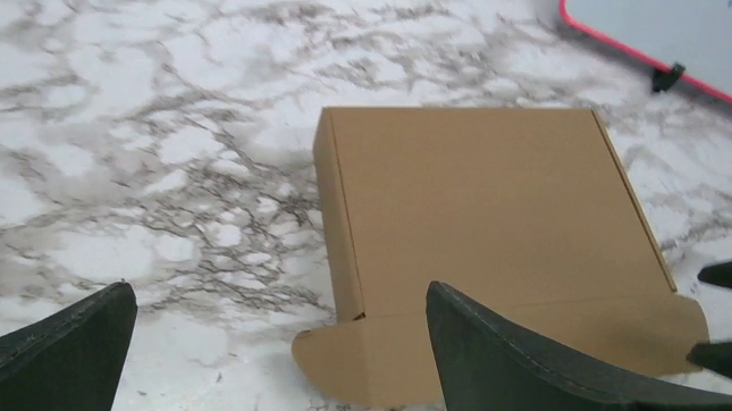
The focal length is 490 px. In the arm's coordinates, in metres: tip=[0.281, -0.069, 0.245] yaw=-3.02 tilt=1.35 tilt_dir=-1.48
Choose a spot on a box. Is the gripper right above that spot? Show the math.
Box: at (480, 199)
Spot straight below the gripper: (247, 404)
Gap right in the picture ≈ 0.176 m
Gap up in the picture ≈ 0.149 m
Picture right, in the arm's axes = (cos(yaw), sin(yaw)) = (cos(-3.02), sin(-3.02)) = (-0.993, -0.121)
Picture up, in the arm's axes = (-sin(yaw), cos(yaw)) = (0.121, -0.993)
Move = gap right × picture right + gap up × picture up = 0.176 × (-0.993, -0.121) + 0.149 × (0.121, -0.993) = (-0.157, -0.169) m
Target = tip + move = (0.281, -0.069) + (-0.157, -0.169) = (0.124, -0.238) m
Length of the move = √((-0.157)² + (-0.169)²) = 0.231 m
Lined up (within 0.02 m)? 0.231 ≥ 0.02, so no
